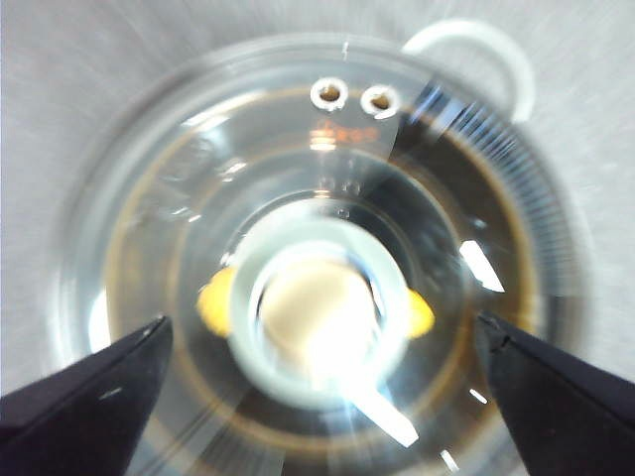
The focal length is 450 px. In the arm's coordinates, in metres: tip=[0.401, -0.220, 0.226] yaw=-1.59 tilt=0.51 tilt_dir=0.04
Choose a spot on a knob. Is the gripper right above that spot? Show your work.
Knob: at (318, 318)
Where the gripper would land: (327, 326)
Error right in the picture ≈ -0.002 m
Error up in the picture ≈ 0.002 m
Picture right, in the arm's axes = (cos(yaw), sin(yaw)) = (cos(-1.59), sin(-1.59)) = (-0.019, -1.000)
Picture up, in the arm's axes = (-sin(yaw), cos(yaw)) = (1.000, -0.019)
Move = error right × picture right + error up × picture up = -0.002 × (-0.019, -1.000) + 0.002 × (1.000, -0.019) = (0.002, 0.002) m
Target = tip + move = (0.401, -0.220) + (0.002, 0.002) = (0.403, -0.218) m
Length of the move = √(0.002² + 0.002²) = 0.003 m
Lined up (within 0.02 m)? 0.003 < 0.02, so yes
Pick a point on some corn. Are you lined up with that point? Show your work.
Corn: at (213, 301)
Where the gripper would land: (327, 326)
Error right in the picture ≈ -0.068 m
Error up in the picture ≈ 0.010 m
Picture right, in the arm's axes = (cos(yaw), sin(yaw)) = (cos(-1.59), sin(-1.59)) = (-0.019, -1.000)
Picture up, in the arm's axes = (-sin(yaw), cos(yaw)) = (1.000, -0.019)
Move = error right × picture right + error up × picture up = -0.068 × (-0.019, -1.000) + 0.010 × (1.000, -0.019) = (0.011, 0.068) m
Target = tip + move = (0.401, -0.220) + (0.011, 0.068) = (0.412, -0.152) m
Length of the move = √(0.011² + 0.068²) = 0.069 m
Lined up (within 0.02 m)? 0.069 ≥ 0.02, so no
